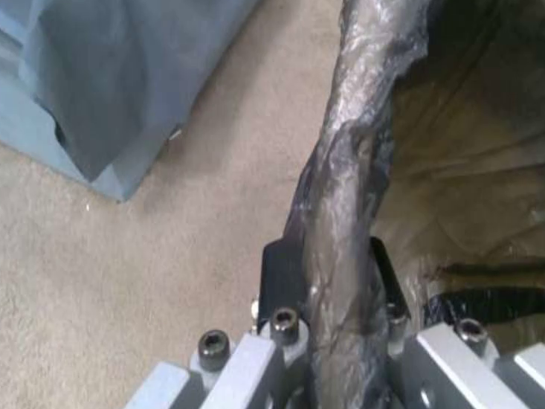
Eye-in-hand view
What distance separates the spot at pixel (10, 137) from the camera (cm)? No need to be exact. 50
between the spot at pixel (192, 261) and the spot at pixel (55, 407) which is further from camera spot at pixel (192, 261)
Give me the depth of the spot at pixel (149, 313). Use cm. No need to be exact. 43
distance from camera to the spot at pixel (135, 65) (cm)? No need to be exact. 33
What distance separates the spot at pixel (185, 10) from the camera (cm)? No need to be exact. 38
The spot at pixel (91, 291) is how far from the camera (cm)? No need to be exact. 44
